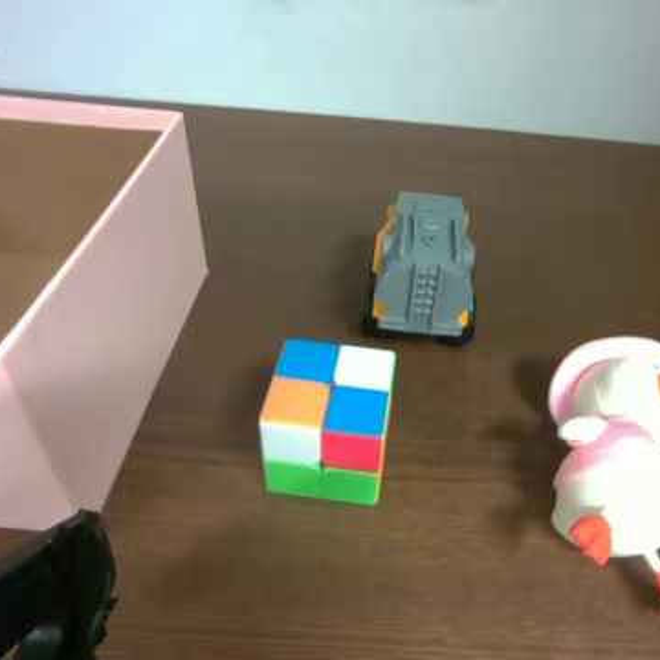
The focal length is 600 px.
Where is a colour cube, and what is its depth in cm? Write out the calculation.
Location: (327, 400)
Endpoints: (315, 496), (334, 343)
Span in the image = sqrt((334 - 315)^2 + (496 - 343)^2) = 154 px
True span: about 6.7 cm
Depth = focal length * true span / span in the image = 600 * 6.7 / 154 = 26.1 cm
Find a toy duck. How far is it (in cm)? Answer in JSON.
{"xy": [620, 385], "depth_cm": 27.2}
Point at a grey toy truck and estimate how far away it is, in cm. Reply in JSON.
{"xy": [422, 296], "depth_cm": 30.3}
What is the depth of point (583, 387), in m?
0.286
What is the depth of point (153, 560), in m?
0.237
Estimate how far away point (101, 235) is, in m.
0.227
